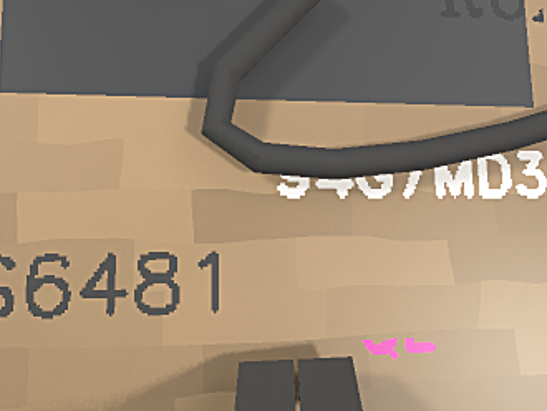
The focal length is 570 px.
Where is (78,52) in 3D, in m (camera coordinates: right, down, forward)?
(-0.041, -0.033, 0.120)

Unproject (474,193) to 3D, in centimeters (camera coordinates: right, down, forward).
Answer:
(4.6, -0.3, 12.9)

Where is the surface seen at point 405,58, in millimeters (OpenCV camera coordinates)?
(31, -34, 130)

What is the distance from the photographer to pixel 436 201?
128 millimetres

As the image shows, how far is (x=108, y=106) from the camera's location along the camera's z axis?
120 millimetres

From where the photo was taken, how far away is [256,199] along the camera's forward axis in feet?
0.400

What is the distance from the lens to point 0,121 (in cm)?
11.6

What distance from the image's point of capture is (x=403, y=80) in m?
0.130

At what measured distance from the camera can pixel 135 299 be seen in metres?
0.116

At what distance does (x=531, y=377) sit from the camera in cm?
12.6

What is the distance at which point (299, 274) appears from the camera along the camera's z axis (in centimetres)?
12.1

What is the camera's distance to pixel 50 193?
4.57 inches
